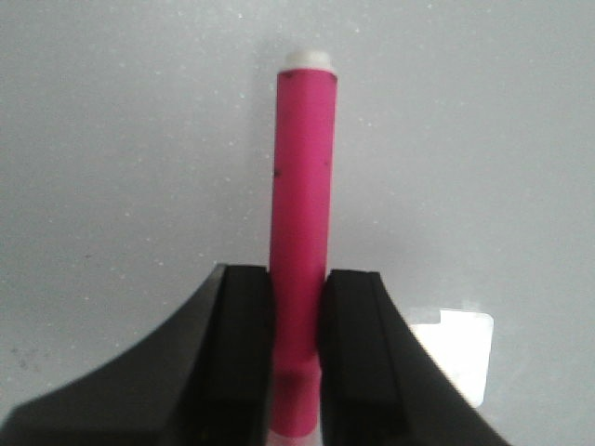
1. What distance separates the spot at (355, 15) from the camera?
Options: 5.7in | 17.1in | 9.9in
5.7in
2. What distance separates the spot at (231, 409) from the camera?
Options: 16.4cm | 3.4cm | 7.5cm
7.5cm
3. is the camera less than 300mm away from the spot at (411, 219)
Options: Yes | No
Yes
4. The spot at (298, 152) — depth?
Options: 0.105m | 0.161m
0.105m
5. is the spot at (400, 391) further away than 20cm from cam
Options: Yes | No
No
